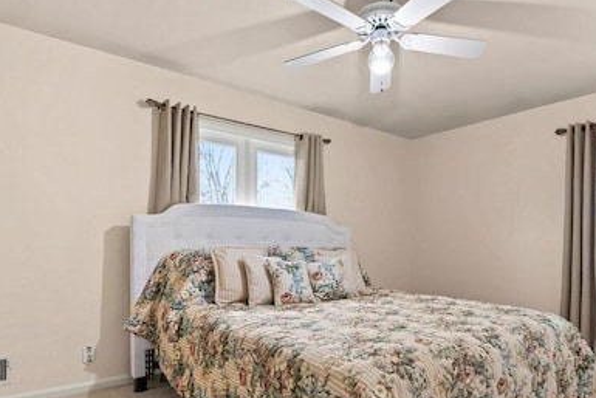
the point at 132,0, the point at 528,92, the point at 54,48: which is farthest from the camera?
the point at 528,92

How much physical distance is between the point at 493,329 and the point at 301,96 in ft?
9.07

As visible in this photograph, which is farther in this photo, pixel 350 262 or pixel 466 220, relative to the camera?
pixel 466 220

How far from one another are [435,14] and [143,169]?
2336 mm

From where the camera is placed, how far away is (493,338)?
182cm

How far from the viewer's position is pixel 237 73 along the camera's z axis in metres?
3.53

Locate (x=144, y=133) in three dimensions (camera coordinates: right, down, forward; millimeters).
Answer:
(-1187, -484, 3373)

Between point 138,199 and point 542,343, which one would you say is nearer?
point 542,343

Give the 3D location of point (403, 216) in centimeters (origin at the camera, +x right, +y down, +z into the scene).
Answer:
(134, 24, 513)

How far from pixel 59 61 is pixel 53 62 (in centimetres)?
4

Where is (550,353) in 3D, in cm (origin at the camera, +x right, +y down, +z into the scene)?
(133, 82, 202)

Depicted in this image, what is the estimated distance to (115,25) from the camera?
2.87m

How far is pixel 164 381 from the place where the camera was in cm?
310

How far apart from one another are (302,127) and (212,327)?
8.52 feet

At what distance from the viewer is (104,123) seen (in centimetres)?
321

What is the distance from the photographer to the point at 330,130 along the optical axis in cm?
456

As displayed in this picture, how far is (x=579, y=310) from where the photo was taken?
11.3ft

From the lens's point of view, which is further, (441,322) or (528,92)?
(528,92)

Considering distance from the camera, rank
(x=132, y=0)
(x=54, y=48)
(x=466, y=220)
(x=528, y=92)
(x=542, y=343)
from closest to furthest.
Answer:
1. (x=542, y=343)
2. (x=132, y=0)
3. (x=54, y=48)
4. (x=528, y=92)
5. (x=466, y=220)

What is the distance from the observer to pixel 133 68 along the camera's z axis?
3372mm

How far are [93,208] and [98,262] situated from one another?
0.40 meters

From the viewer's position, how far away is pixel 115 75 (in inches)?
130

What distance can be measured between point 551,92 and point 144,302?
3851mm
